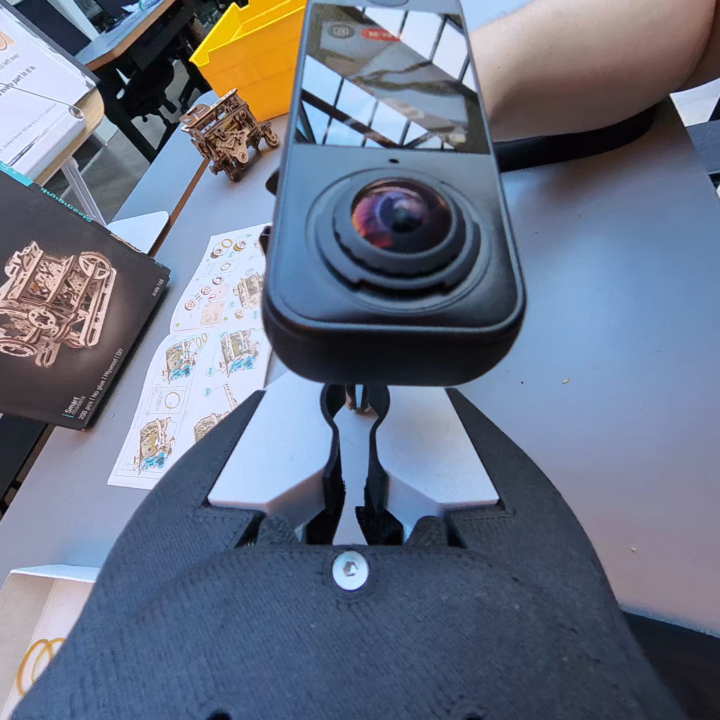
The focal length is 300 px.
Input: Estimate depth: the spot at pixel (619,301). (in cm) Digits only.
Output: 20.0
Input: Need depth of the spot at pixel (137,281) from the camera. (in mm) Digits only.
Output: 338
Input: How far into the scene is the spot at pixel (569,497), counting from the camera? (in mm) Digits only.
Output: 162
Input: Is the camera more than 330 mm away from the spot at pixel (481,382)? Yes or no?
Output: no
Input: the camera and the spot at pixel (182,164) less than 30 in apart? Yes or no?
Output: yes
